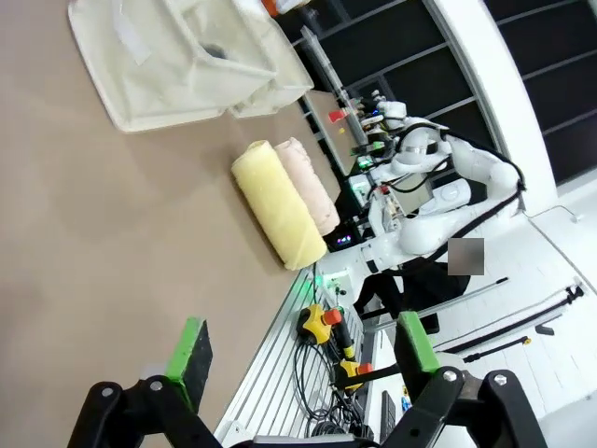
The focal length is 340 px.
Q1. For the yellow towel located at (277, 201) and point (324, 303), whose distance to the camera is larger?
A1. Point (324, 303).

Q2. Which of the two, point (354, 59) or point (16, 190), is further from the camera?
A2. Point (354, 59).

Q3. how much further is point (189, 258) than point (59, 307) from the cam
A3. 16.5 centimetres.

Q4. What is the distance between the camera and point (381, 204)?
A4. 272.5 centimetres.

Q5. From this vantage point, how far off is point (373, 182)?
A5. 218.0 centimetres.

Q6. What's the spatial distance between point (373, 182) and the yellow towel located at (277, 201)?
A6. 175.6 centimetres.

